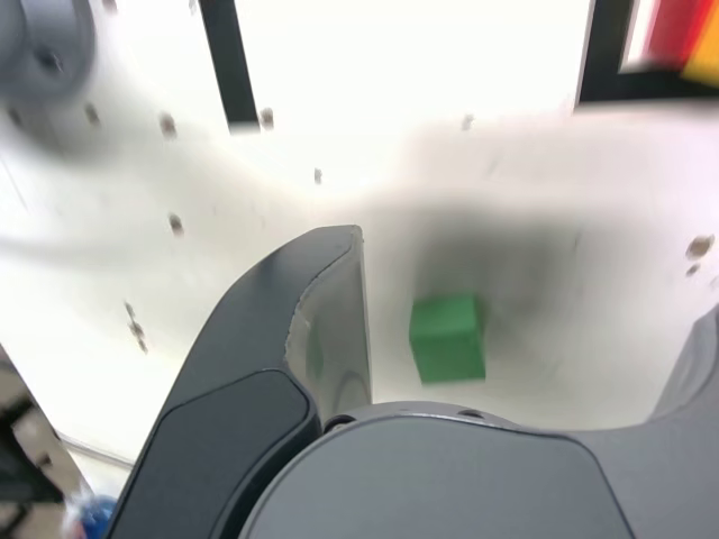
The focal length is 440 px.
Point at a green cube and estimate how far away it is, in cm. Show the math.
Pixel: (447, 325)
Edge pixels: (444, 298), (450, 380)
Size in the image = √((450 − 444)² + (380 − 298)²) = 82 px
Physical size ≈ 5.2 cm
Distance from the camera = focal length × physical size ÷ size in the image = 440 × 5.2 ÷ 82 = 27.9 cm
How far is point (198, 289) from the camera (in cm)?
32.4
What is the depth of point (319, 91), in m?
0.236
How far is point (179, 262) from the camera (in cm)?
31.4
